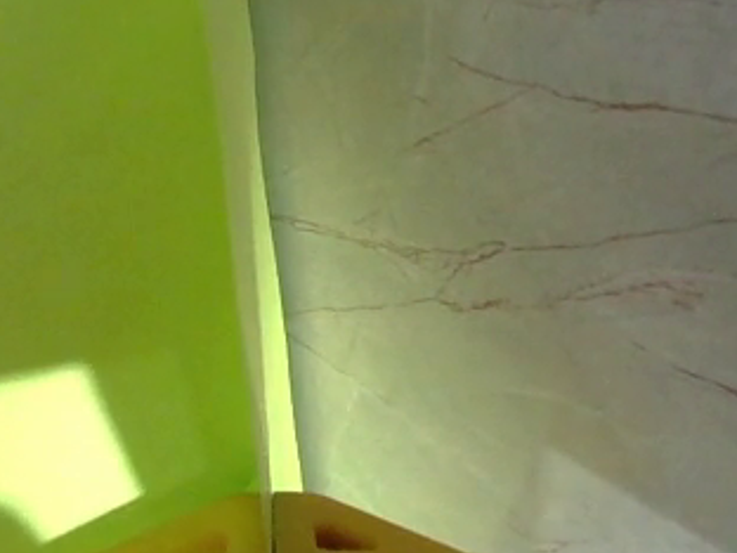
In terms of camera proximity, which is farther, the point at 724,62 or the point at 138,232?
the point at 138,232

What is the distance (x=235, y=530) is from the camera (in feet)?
0.27

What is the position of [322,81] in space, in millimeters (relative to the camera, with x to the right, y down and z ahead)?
(-5, -20, 94)

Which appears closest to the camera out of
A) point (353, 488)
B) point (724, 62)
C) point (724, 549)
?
point (724, 62)

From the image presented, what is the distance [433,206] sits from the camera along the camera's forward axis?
0.307 ft

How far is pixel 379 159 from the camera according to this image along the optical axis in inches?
3.73

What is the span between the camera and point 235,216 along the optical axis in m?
0.10

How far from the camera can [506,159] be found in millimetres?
86

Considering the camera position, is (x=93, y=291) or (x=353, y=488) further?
(x=353, y=488)

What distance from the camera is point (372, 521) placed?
0.09m

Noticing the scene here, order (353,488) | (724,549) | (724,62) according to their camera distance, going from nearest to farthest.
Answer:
(724,62) < (724,549) < (353,488)

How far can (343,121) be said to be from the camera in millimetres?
95

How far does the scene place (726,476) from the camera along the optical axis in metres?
0.09

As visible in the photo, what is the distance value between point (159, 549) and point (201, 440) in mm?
30

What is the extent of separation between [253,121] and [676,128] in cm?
4.4

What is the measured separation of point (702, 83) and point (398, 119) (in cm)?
2.9

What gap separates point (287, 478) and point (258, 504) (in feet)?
0.12

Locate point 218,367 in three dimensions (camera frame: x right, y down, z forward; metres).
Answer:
(-0.017, 0.010, 0.105)

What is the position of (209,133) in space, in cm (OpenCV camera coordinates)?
(-1.7, -1.5, 9.5)

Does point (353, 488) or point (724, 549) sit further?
point (353, 488)

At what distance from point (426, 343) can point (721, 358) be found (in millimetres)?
31

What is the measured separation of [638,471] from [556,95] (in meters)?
0.04

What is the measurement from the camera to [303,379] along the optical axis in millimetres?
118
